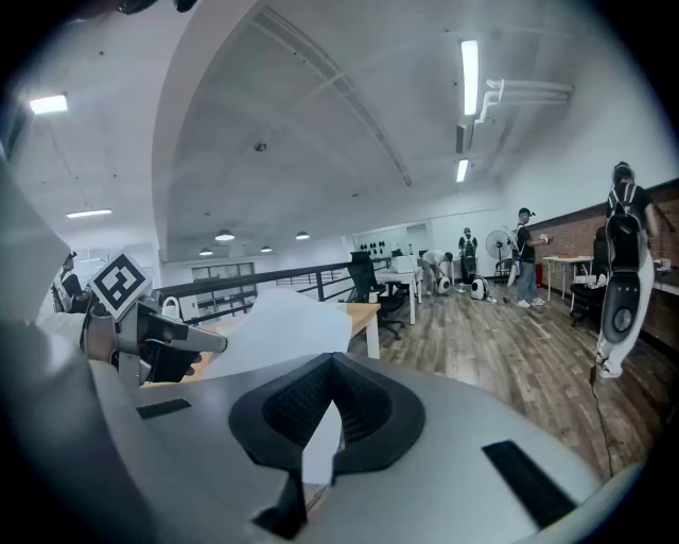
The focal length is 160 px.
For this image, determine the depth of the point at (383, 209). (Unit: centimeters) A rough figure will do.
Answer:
554
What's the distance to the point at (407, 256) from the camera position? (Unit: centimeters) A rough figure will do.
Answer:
225
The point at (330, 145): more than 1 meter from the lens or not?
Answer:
yes
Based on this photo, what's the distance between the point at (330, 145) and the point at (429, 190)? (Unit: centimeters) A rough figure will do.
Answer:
377
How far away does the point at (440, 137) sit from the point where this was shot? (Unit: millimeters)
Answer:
2528
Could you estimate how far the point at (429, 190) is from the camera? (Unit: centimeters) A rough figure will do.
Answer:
476
